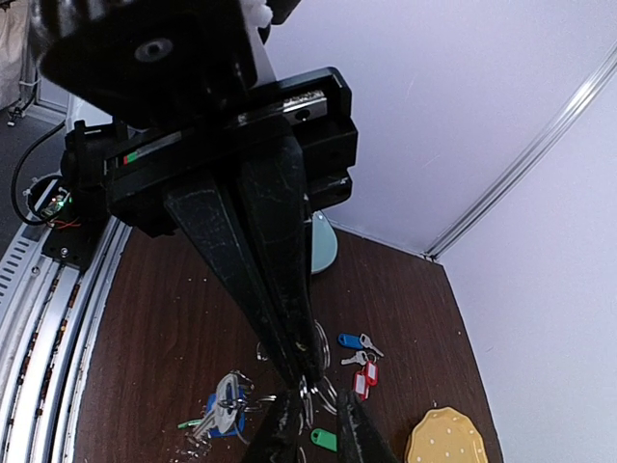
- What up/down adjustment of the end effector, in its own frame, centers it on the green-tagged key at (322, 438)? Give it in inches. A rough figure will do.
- down 12 inches
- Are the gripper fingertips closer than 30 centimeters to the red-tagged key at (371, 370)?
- no
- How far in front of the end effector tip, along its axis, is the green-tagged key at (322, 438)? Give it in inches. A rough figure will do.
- 6 inches
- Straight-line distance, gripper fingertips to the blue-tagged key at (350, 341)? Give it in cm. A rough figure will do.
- 42 centimeters
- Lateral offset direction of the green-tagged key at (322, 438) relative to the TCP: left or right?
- right
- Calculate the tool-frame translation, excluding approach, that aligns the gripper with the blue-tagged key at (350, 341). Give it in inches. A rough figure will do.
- right 2 inches, down 11 inches
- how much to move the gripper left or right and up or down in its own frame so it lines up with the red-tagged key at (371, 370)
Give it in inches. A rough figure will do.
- right 4 inches, down 12 inches
